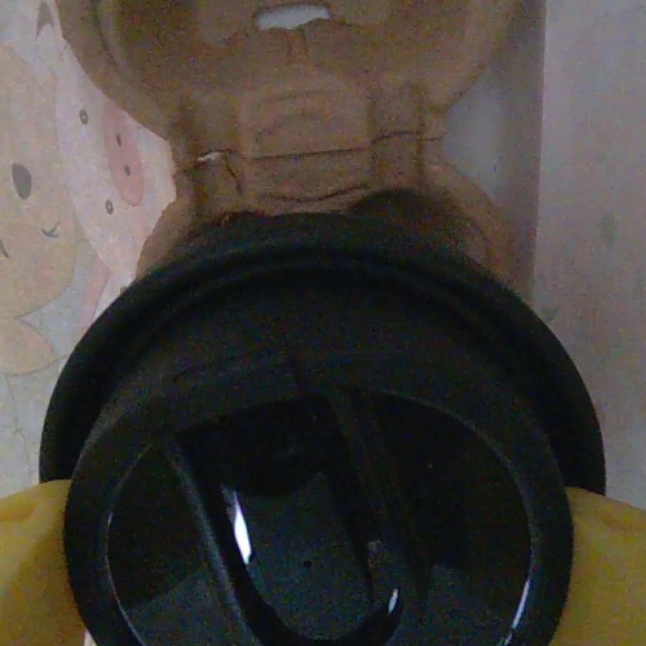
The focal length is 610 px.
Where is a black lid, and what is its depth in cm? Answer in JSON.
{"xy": [319, 434], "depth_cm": 7.7}
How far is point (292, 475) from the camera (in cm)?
7.9
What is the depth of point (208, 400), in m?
0.07
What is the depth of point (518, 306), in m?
0.09
